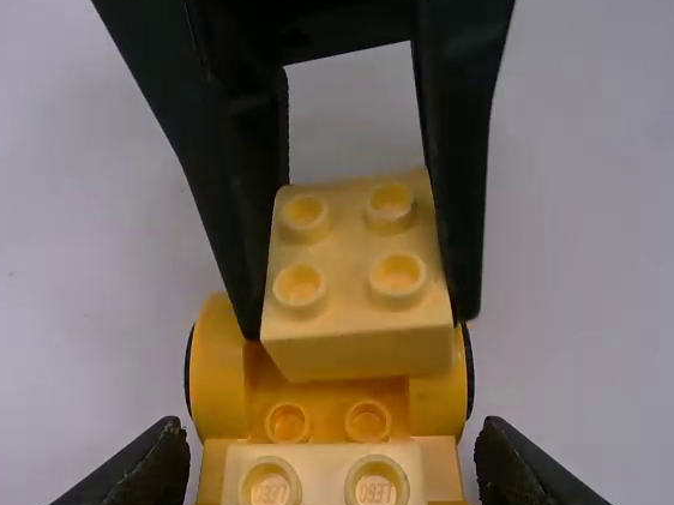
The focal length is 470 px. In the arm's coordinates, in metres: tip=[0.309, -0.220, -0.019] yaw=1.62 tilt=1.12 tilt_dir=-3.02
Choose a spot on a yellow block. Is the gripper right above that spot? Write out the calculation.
Yellow block: pixel (355, 300)
Going straight down, the gripper lands at: (326, 445)
Offset right in the image: about 0.010 m
Offset up in the image: about 0.016 m
Image right, in the arm's axes = (cos(yaw), sin(yaw)) = (cos(1.62), sin(1.62)) = (-0.049, 0.999)
Image up, in the arm's axes = (-sin(yaw), cos(yaw)) = (-0.999, -0.049)
Move = offset right * image right + offset up * image up = 0.010 * (-0.049, 0.999) + 0.016 * (-0.999, -0.049) = (-0.016, 0.009) m
New position = tip + move = (0.309, -0.220) + (-0.016, 0.009) = (0.293, -0.211) m
Distance to move = sqrt((-0.016)^2 + 0.009^2) = 0.018 m
Lined up (within 0.02 m)? 0.018 < 0.02, so yes
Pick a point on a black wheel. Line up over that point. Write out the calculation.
Black wheel: pixel (470, 367)
Going straight down, the gripper lands at: (326, 445)
Offset right in the image: about 0.030 m
Offset up in the image: about 0.012 m
Image right, in the arm's axes = (cos(yaw), sin(yaw)) = (cos(1.62), sin(1.62)) = (-0.049, 0.999)
Image up, in the arm's axes = (-sin(yaw), cos(yaw)) = (-0.999, -0.049)
Move = offset right * image right + offset up * image up = 0.030 * (-0.049, 0.999) + 0.012 * (-0.999, -0.049) = (-0.013, 0.029) m
New position = tip + move = (0.309, -0.220) + (-0.013, 0.029) = (0.296, -0.191) m
Distance to move = sqrt((-0.013)^2 + 0.029^2) = 0.032 m
Lined up already (within 0.02 m)? 0.032 >= 0.02, so no
